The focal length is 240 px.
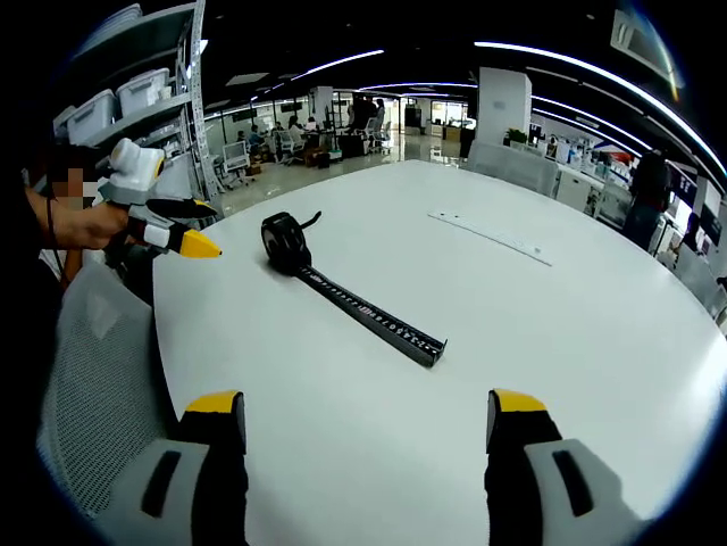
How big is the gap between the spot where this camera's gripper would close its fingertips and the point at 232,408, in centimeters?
7.7

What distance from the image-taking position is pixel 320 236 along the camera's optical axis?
46.0cm

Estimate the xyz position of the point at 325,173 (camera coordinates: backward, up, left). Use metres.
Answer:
(-3.757, 1.815, 0.708)

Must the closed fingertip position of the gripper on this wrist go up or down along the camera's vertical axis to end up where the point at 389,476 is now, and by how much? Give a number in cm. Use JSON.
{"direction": "down", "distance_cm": 9.7}

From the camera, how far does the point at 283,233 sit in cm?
32.9

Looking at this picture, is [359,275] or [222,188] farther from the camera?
[222,188]

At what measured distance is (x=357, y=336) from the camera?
268mm

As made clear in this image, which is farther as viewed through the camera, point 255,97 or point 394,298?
point 255,97

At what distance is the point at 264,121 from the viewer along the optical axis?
15.495ft

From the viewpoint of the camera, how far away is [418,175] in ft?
2.722

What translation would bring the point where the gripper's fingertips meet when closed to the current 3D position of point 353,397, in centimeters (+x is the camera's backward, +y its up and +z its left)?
(-8.3, -4.9, 1.7)

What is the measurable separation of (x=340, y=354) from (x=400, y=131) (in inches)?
253.76

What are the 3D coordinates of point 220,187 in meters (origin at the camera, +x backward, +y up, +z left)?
(-3.485, 1.665, 2.610)

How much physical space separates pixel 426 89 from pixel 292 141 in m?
3.863

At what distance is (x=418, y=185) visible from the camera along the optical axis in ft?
2.358

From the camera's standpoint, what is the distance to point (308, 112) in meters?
5.038

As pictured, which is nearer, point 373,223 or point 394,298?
point 394,298

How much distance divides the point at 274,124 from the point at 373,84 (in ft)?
9.642

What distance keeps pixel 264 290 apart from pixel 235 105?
264.01 inches

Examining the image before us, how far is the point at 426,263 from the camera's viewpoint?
377mm

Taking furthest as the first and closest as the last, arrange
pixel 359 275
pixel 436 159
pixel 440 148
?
pixel 440 148
pixel 436 159
pixel 359 275

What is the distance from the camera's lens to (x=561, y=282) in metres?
0.325

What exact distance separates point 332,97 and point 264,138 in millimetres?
2053

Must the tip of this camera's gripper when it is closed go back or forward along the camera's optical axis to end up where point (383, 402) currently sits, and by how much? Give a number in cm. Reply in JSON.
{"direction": "forward", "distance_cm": 7.8}

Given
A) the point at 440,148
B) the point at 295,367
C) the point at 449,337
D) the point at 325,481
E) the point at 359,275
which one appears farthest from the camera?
the point at 440,148

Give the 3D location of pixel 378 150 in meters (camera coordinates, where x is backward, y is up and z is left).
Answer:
(-5.127, 3.082, -0.278)

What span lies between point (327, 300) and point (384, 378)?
134 millimetres
